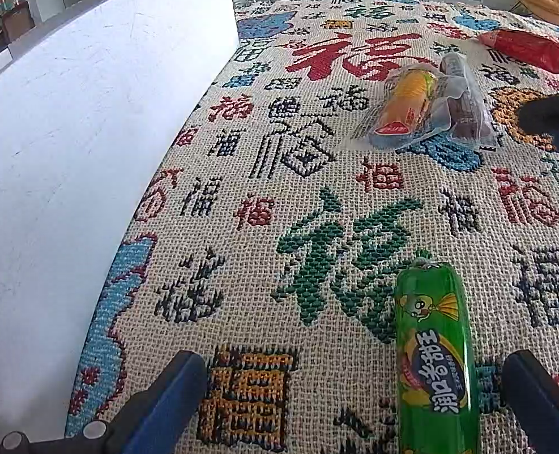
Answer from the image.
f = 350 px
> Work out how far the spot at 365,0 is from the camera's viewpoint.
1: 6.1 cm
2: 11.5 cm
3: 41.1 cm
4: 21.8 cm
3
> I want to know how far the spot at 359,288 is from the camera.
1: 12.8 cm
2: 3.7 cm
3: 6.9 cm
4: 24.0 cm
1
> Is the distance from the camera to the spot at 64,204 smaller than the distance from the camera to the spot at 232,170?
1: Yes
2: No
1
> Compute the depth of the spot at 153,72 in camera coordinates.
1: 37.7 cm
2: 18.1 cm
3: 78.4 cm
2
